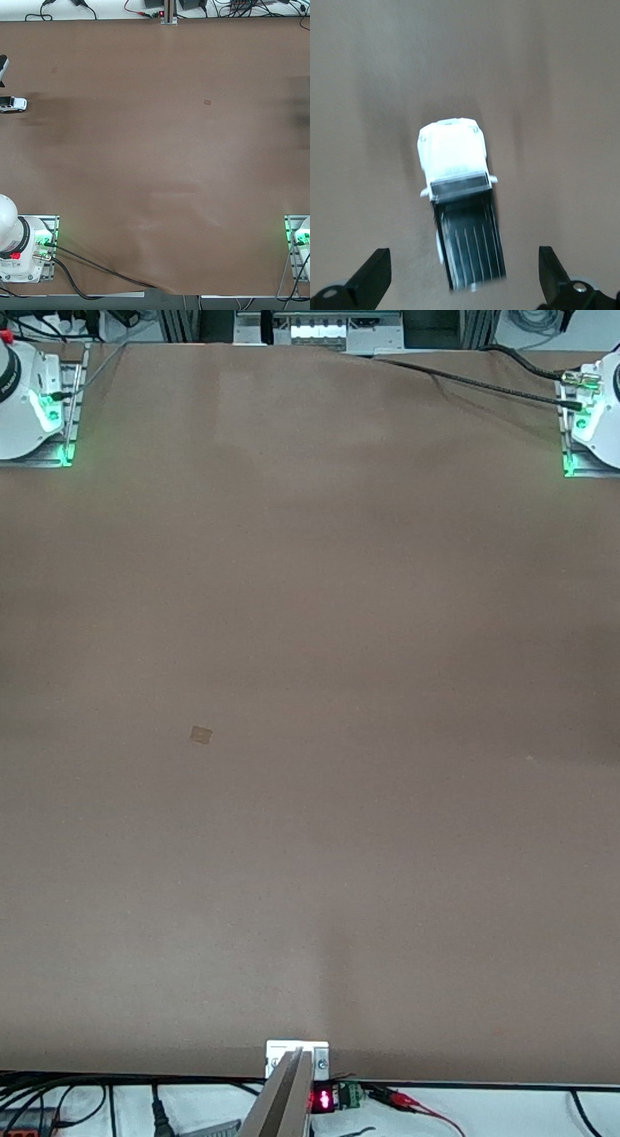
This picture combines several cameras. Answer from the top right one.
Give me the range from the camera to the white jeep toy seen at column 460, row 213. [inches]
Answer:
About 6.5 inches
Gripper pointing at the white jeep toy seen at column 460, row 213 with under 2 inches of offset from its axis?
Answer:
Yes
